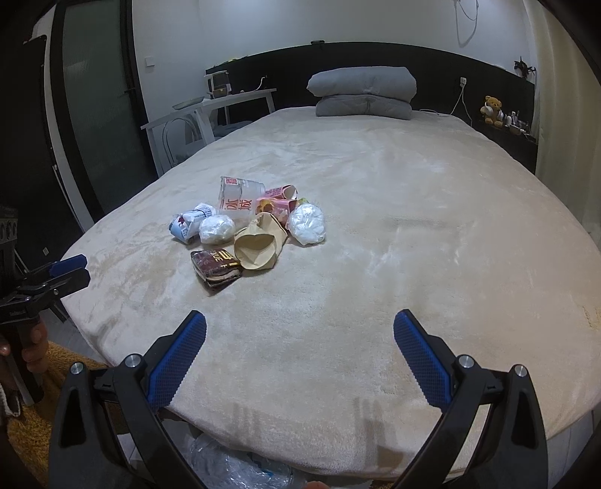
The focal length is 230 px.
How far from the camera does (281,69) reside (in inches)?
59.72

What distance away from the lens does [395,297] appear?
22.8cm

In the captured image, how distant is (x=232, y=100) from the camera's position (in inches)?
47.51

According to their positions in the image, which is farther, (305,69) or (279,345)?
(305,69)

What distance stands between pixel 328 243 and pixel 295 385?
18.6 centimetres

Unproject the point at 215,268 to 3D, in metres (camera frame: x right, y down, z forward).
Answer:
(-0.098, 0.022, 0.265)

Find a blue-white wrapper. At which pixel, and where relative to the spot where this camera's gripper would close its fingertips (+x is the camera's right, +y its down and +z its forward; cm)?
(188, 222), offset (-17.3, -7.9, 20.5)

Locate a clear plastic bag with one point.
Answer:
(233, 466)

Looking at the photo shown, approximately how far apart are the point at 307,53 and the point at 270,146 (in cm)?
139.8

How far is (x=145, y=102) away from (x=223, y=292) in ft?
5.902

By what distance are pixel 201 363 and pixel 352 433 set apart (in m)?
0.169

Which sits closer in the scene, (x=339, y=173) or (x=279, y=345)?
(x=279, y=345)

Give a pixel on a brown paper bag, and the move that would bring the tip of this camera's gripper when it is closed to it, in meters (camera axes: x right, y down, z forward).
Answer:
(259, 245), offset (-0.046, -0.042, 0.144)

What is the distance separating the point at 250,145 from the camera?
82.0cm

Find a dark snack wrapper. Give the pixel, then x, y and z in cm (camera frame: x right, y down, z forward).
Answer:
(217,267), at (-9.6, 2.2, 26.6)

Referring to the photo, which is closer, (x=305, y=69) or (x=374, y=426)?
(x=374, y=426)

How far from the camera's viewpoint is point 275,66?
1.511 meters

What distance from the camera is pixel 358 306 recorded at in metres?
0.228

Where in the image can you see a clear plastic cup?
[239,201]

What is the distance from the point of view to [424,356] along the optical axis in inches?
2.95

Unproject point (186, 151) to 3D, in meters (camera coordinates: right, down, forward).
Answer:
(-0.793, -0.706, 1.412)

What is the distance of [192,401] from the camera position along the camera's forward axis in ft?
0.621
